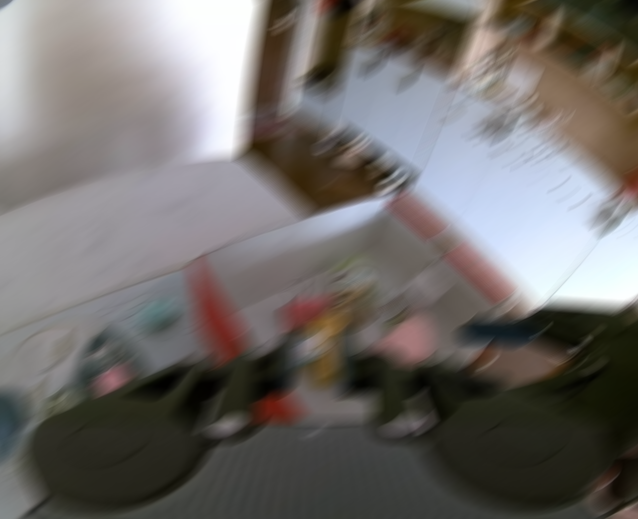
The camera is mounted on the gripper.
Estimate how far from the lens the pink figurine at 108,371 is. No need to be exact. Depth: 0.23 meters.
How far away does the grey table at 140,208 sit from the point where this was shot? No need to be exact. Looks like 0.43 meters.
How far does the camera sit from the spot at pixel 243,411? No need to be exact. Close to 0.07 meters.
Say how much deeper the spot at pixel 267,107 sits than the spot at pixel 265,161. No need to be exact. Approximately 0.66 meters.
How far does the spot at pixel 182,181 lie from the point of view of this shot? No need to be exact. 0.50 meters or so.
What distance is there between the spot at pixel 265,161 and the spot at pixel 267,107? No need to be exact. Somewhere around 1.10 meters.
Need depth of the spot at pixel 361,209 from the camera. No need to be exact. Its depth is about 0.38 meters.
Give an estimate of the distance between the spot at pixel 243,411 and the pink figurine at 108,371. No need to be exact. 0.25 meters
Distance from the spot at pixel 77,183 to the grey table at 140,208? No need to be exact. Approximately 0.87 meters.
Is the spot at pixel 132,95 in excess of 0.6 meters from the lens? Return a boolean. True
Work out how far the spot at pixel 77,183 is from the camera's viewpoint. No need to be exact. I'd say 0.91 meters.
